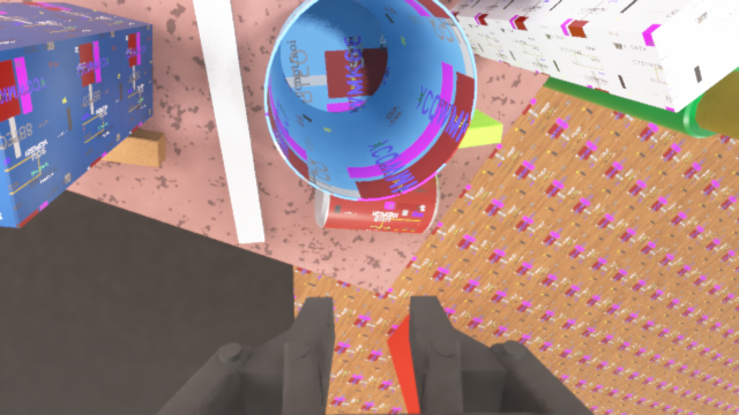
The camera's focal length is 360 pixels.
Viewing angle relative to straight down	32 degrees
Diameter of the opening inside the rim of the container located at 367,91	10.2 centimetres
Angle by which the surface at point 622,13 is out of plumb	0 degrees
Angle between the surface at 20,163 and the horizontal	90 degrees
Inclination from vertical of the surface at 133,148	90 degrees
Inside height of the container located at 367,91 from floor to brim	17.0 centimetres
